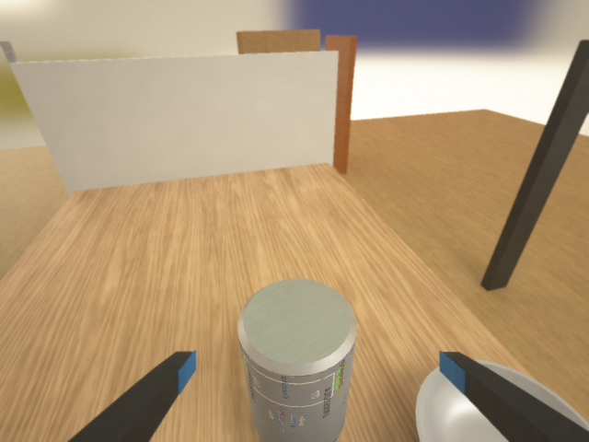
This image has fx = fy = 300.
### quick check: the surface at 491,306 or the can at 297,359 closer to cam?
That would be the can at 297,359.

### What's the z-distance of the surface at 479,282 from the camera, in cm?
Around 168.4 cm.

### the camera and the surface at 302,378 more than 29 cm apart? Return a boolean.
false

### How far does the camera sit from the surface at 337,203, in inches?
21.1 in.

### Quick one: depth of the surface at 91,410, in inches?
I'd say 9.8 in.

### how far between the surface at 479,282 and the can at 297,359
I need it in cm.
It comes to 184.9 cm.

